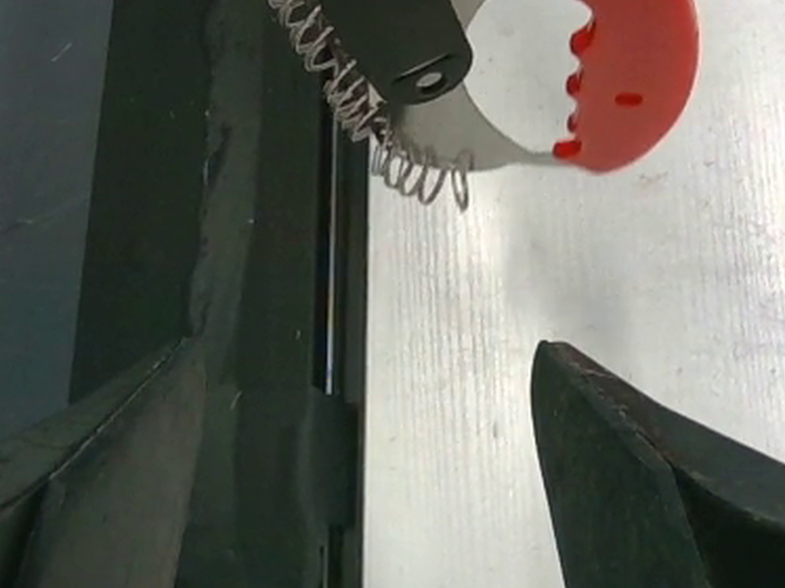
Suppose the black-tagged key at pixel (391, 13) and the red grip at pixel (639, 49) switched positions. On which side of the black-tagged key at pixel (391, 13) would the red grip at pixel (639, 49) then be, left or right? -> left
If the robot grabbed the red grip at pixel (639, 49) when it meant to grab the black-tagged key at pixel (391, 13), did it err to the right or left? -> right
